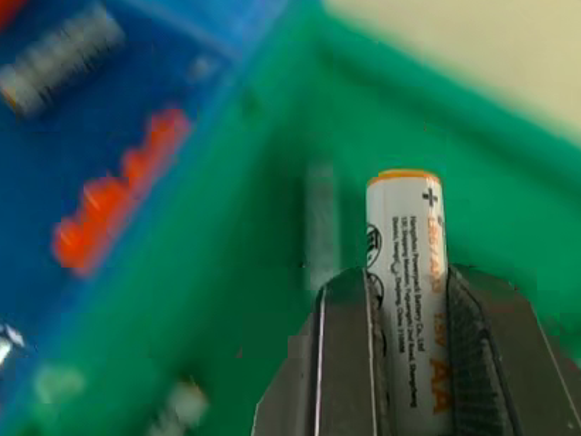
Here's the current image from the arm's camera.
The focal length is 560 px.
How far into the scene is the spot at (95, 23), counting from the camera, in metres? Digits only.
0.203
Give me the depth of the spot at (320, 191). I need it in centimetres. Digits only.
17.2
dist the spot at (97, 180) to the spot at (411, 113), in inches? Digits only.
4.2
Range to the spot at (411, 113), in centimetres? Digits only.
14.0
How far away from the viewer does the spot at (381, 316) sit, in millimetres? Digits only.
86
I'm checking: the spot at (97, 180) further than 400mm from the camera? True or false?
false
